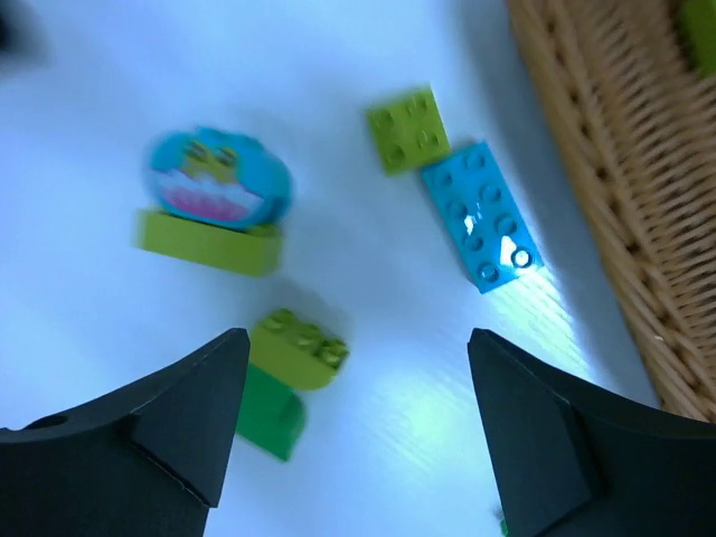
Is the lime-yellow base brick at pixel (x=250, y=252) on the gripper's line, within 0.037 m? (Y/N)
N.
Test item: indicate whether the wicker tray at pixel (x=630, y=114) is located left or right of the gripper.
right
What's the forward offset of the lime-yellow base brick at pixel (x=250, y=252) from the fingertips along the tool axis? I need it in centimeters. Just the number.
6.0
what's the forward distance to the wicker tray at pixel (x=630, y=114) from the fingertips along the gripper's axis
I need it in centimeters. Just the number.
9.7
